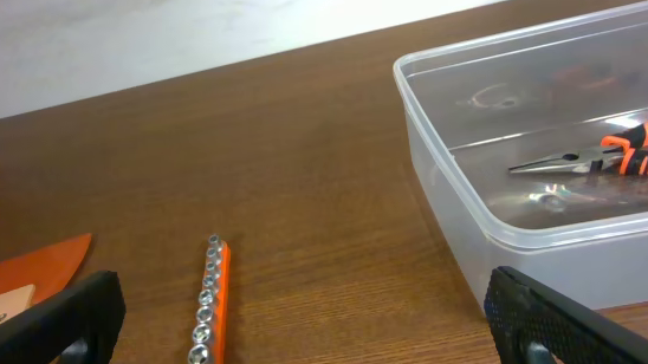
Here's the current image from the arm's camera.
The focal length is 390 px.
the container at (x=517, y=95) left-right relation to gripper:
Right
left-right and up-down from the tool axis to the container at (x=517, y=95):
Right 175mm, down 24mm
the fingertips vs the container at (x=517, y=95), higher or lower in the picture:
Lower
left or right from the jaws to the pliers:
Right
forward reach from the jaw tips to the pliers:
193mm
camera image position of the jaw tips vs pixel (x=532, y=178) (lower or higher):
Lower
